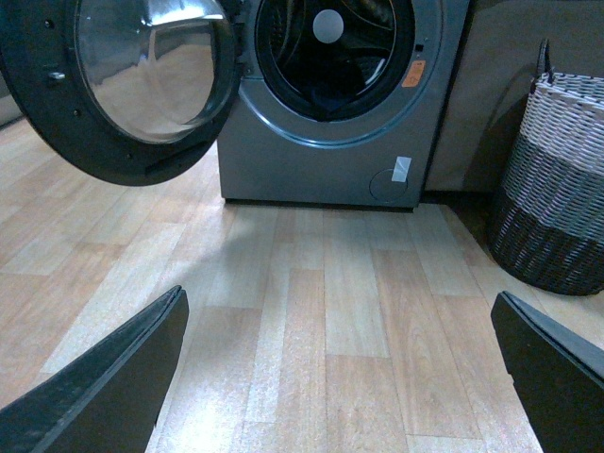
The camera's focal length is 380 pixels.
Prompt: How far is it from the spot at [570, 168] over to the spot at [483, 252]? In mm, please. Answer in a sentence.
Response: A string stretched from the spot at [570, 168] to the spot at [483, 252] would measure 334 millimeters.

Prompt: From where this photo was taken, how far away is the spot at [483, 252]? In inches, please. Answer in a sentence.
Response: The spot at [483, 252] is at a depth of 42 inches.

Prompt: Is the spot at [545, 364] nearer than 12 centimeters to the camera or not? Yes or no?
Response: yes

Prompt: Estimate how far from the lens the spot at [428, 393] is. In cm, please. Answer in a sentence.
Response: Looking through the camera, the spot at [428, 393] is about 68 centimeters away.

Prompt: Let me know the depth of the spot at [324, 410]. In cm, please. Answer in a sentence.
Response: The depth of the spot at [324, 410] is 64 centimeters.

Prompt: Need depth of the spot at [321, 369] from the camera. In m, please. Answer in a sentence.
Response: From the lens, the spot at [321, 369] is about 0.71 meters away.

